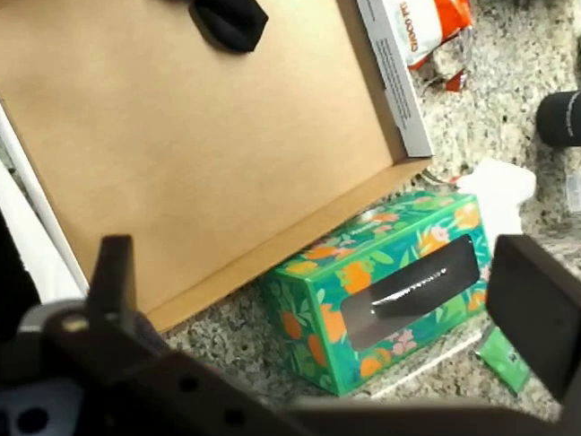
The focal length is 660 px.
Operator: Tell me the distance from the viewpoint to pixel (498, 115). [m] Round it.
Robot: That's 0.85 metres.
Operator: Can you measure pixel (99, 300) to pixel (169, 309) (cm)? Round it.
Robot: About 49 centimetres.
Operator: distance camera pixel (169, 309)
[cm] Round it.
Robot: Depth: 60 centimetres.
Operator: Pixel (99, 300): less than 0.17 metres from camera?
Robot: Yes
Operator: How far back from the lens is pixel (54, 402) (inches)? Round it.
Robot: It's 4 inches away.
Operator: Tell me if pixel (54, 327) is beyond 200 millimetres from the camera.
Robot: No
